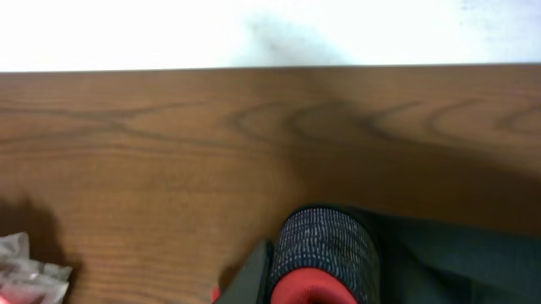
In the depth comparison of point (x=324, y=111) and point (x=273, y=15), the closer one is point (x=273, y=15).
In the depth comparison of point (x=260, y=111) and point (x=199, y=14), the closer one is point (x=199, y=14).
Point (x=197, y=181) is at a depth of 15 inches.
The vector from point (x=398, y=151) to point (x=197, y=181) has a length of 11 inches.
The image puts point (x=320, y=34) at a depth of 15 inches.
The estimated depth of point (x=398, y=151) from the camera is 15 inches.
